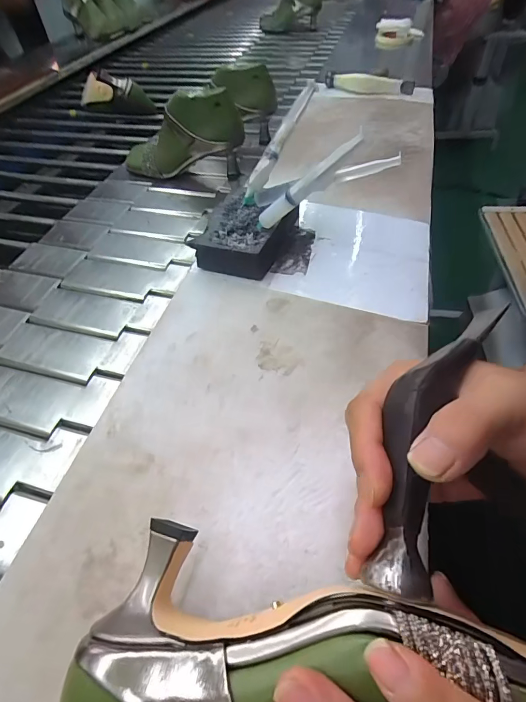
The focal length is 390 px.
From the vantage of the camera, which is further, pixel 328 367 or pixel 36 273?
pixel 36 273

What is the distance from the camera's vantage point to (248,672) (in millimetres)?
158

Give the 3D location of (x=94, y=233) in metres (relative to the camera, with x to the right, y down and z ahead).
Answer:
(-0.256, -0.178, 0.586)

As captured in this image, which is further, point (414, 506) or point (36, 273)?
point (36, 273)

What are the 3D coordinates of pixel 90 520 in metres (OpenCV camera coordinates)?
(-0.116, 0.113, 0.258)

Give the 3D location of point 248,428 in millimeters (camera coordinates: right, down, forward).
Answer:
(-11, 59, 297)

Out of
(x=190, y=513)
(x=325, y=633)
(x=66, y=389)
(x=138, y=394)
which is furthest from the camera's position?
(x=66, y=389)

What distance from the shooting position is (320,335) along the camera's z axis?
0.354m

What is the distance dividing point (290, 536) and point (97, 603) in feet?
0.396

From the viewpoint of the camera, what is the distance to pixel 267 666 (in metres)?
0.157

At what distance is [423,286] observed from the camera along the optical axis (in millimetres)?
394

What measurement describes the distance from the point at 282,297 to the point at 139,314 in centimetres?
18.4

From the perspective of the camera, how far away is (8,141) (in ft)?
2.876

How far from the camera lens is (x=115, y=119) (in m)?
0.954

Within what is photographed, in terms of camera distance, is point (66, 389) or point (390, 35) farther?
point (390, 35)

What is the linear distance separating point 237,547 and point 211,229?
12.03 inches

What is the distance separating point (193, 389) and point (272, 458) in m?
0.090

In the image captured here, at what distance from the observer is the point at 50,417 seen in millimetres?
379

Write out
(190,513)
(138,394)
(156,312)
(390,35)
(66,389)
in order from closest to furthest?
(190,513) → (138,394) → (66,389) → (156,312) → (390,35)

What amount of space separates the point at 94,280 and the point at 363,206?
36.5 centimetres

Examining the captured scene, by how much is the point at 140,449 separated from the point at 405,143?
600mm

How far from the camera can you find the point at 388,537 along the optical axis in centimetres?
17.4

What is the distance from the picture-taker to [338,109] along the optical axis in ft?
2.174
